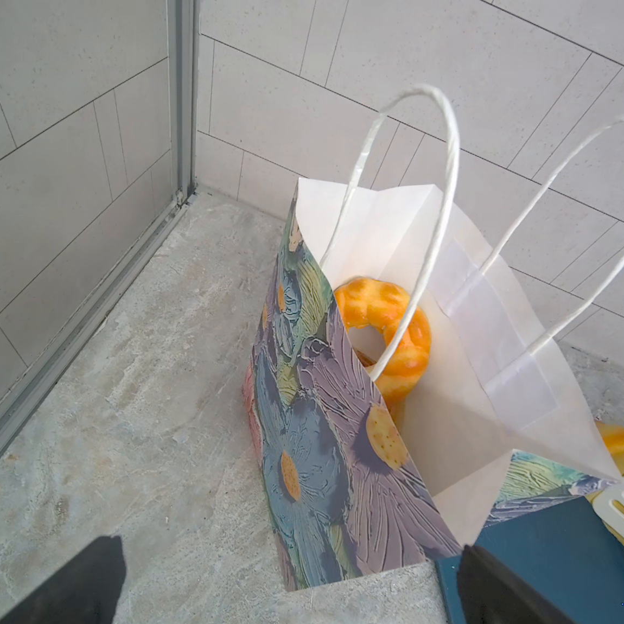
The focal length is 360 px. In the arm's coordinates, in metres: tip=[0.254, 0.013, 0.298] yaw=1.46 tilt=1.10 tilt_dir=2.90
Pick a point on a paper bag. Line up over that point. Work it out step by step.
Paper bag: at (325, 451)
Spot straight below the gripper: (207, 605)
Gap right in the image ≈ 0.048 m
Gap up in the image ≈ 0.067 m
Image right, in the arm's axes = (cos(yaw), sin(yaw)) = (cos(1.46), sin(1.46)) = (0.111, 0.994)
Image up, in the arm's axes = (-sin(yaw), cos(yaw)) = (-0.994, 0.111)
Move = gap right * image right + gap up * image up = 0.048 * (0.111, 0.994) + 0.067 * (-0.994, 0.111) = (-0.061, 0.055) m
Goal = tip + move = (0.254, 0.013) + (-0.061, 0.055) = (0.193, 0.068) m
Length of the move = sqrt((-0.061)^2 + 0.055^2) = 0.082 m
Lined up before the move (within 0.02 m)? 0.082 >= 0.02, so no
